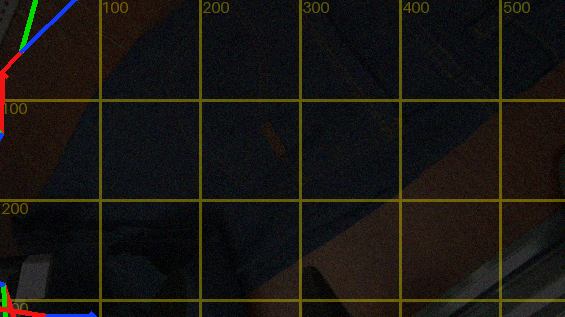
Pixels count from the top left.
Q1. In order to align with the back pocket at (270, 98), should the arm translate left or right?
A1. Right.

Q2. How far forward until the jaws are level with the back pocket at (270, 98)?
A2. 14.6 cm.

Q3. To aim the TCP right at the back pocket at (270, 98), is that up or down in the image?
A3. Up.

